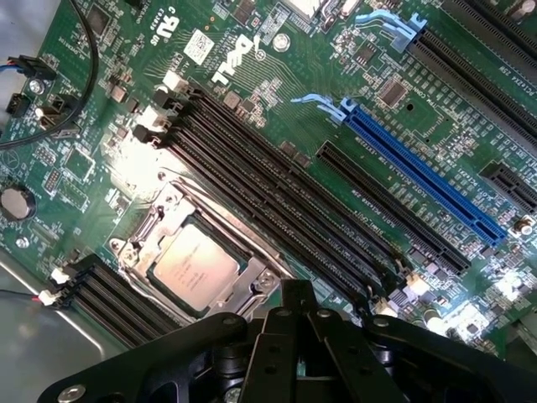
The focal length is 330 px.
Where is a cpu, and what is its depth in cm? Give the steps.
Pixel: (191, 263)
Endpoints: (168, 247), (219, 292)
Apparent size = sqrt((219 - 168)^2 + (292 - 247)^2) = 68 px
True size ≈ 3.8 cm
Distance from the camera = focal length * true size / apparent size = 330 * 3.8 / 68 = 18.4 cm
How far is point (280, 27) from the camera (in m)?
0.15
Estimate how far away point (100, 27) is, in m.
0.17
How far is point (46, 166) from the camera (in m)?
0.20
